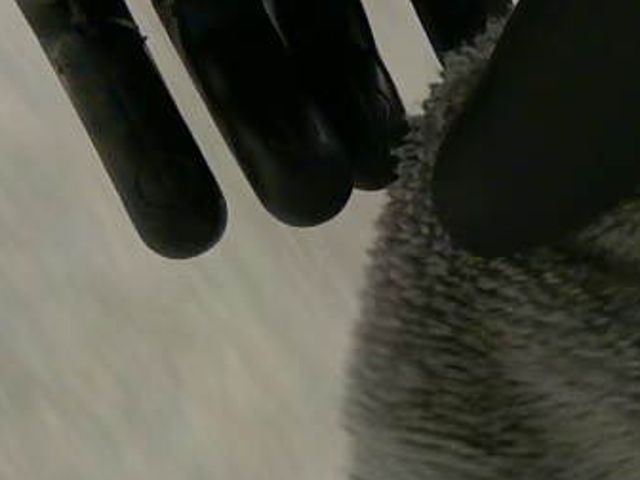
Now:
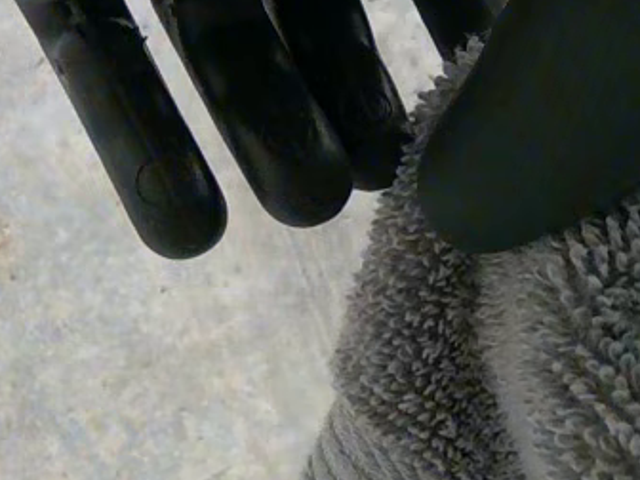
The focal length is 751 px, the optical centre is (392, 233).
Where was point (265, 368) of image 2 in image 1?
[249, 304]
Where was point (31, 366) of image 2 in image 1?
[8, 347]
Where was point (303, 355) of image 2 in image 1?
[285, 284]
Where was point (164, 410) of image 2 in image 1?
[155, 365]
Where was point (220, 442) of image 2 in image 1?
[218, 386]
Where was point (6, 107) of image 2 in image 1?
out of view
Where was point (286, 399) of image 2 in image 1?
[277, 330]
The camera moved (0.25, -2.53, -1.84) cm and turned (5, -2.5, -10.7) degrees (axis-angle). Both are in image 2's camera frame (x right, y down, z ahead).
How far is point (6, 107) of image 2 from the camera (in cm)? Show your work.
Match in image 1: out of view, so can't triangulate
Estimated depth ≈ 63.4 cm
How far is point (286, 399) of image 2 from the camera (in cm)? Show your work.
Match in image 1: (277, 330)
Lens distortion: small
Without the rotation = (277, 330) rotated by (-5, 2.5, 10.7) degrees = (287, 376)
Disparity in y = 376 - 399 = -23 px
Pixels from centre = 376 - 233 = 143 px
Depth = (focal length × move down - pixels from centre × move ahead) / disparity = (751 × (-2.53) - 143 × (-1.84)) / (-23) = (-1900.03 - (-263.12)) / (-23) = -1636.91 / (-23) = 71.2 cm
